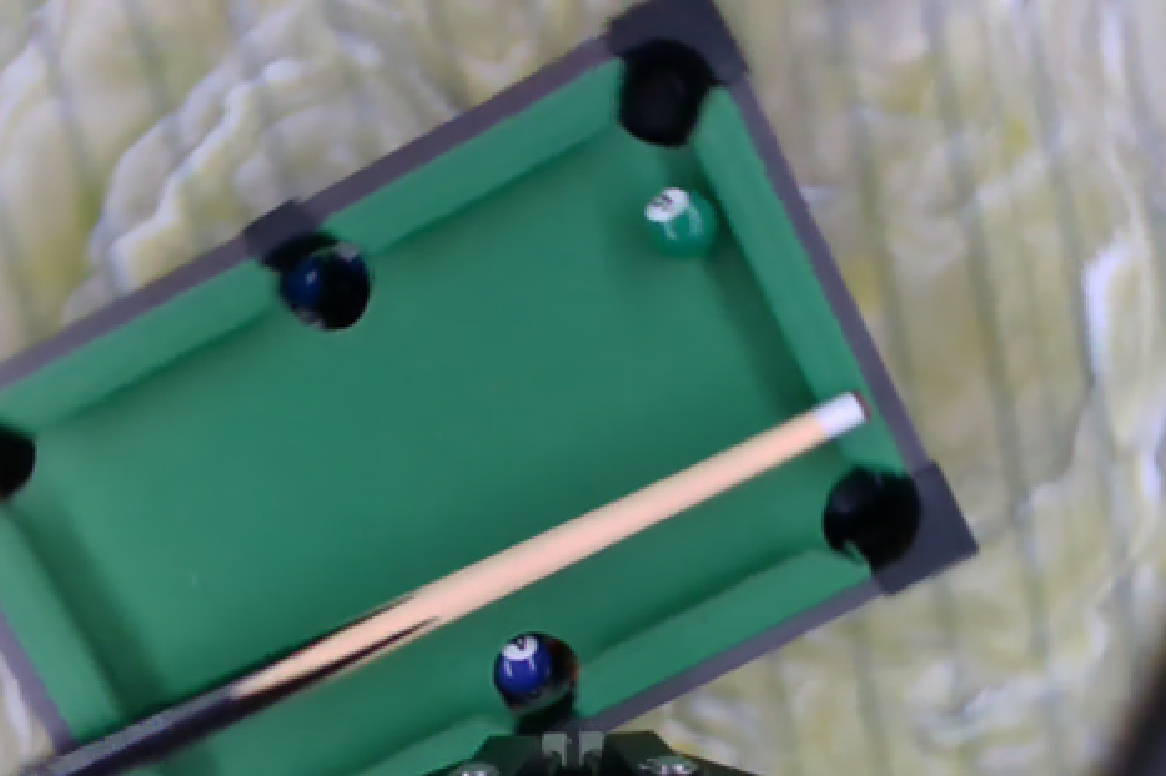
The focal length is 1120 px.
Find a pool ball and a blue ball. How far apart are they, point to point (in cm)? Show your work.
Pool ball: pixel (680, 215), depth: about 40.5 cm
Blue ball: pixel (525, 664), depth: about 45.7 cm
Difference across the image: about 18.0 cm
Depth difference = 45.7 - 40.5 = 5.2 cm
Distance = sqrt(difference across the image^2 + depth difference^2) = sqrt(18.0^2 + 5.2^2) = 18.7 cm
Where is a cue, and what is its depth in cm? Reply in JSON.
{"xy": [485, 582], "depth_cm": 42.0}
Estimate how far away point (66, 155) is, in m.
0.476
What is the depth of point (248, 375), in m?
0.435
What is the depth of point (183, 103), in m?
0.474
